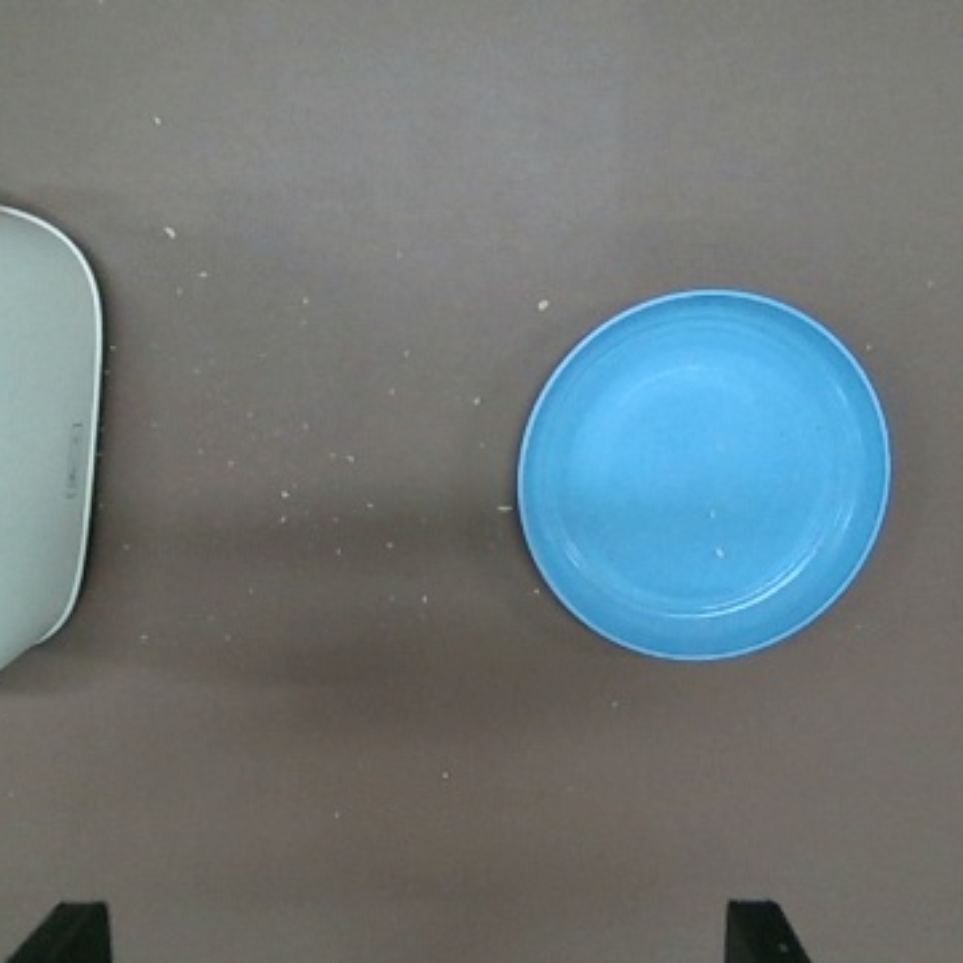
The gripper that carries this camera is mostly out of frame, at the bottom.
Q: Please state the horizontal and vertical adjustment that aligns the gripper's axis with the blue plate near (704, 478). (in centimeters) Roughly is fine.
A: right: 13 centimeters, then up: 5 centimeters
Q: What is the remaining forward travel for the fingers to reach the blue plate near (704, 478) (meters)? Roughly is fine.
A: ~0.41 meters
